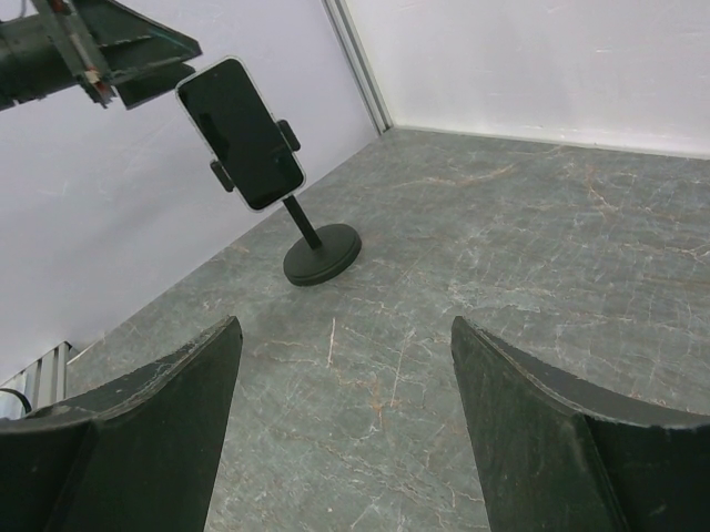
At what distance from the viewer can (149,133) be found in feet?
2.30

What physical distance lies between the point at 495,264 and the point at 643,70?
0.869 ft

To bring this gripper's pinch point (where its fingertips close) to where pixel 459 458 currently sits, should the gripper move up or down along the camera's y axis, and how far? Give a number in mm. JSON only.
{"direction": "down", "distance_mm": 116}

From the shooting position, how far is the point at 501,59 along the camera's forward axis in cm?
59.0

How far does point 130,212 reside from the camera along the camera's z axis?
2.378ft

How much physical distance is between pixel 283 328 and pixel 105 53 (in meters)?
0.32

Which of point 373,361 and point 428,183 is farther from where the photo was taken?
point 428,183

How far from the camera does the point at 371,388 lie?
389 millimetres

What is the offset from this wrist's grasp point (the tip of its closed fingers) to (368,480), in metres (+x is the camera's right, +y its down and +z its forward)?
(0.014, 0.140, 0.175)

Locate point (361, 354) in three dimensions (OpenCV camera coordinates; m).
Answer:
(0.008, 0.085, 0.425)

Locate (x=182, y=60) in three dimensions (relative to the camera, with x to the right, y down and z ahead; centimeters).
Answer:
(-14.7, -17.9, 37.2)

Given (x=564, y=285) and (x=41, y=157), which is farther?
(x=41, y=157)

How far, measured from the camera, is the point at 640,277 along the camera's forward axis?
35.7 centimetres

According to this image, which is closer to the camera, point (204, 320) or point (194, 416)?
point (194, 416)

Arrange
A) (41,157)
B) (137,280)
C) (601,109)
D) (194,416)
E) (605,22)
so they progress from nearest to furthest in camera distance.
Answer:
(194,416)
(605,22)
(601,109)
(41,157)
(137,280)

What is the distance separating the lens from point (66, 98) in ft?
2.07

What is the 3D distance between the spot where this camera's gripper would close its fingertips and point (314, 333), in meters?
0.34

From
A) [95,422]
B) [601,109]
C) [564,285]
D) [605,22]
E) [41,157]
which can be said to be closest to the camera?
[95,422]

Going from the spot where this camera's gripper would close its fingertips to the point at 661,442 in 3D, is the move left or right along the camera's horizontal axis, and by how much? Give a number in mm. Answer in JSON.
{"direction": "right", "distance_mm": 38}

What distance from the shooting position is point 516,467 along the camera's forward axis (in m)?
0.09

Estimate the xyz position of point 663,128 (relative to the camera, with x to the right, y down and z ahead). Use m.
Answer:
(0.343, -0.154, 0.474)

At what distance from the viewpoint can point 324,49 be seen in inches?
31.74

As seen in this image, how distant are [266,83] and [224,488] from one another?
0.66m

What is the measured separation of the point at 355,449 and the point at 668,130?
0.47 metres

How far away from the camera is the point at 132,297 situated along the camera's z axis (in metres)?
0.77

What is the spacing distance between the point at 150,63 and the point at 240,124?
10.3 centimetres

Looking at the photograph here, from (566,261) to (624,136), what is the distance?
220mm
